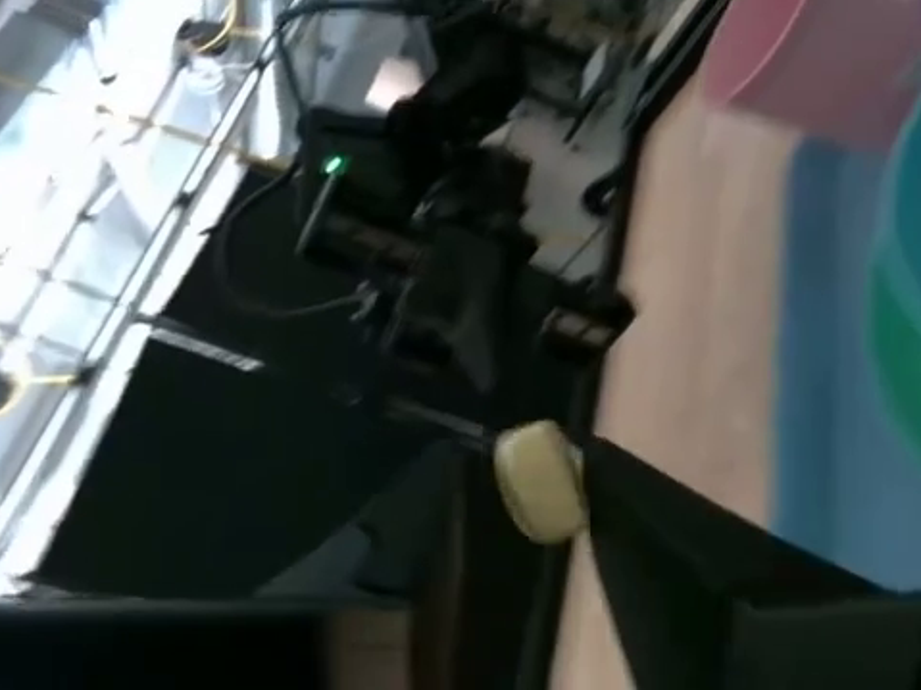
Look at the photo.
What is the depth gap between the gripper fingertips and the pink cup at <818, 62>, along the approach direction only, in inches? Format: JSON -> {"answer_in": 7.9}
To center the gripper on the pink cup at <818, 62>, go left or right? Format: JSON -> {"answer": "right"}
